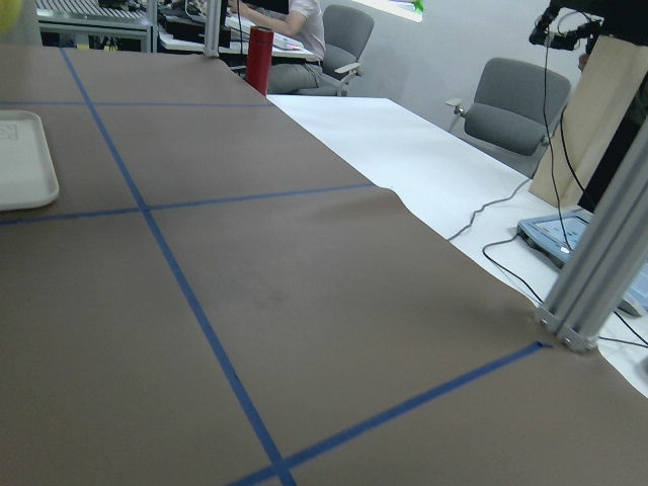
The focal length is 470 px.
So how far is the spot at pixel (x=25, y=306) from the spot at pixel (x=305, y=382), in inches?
roughly 10.9 inches

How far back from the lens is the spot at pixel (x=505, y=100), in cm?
roughly 250.6 centimeters

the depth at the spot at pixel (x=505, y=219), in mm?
roughly 1080 millimeters

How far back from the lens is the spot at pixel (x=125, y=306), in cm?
roughly 47.2 centimeters

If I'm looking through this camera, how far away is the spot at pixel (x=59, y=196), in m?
roughly 0.613 meters

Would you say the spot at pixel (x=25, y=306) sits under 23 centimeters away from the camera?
no

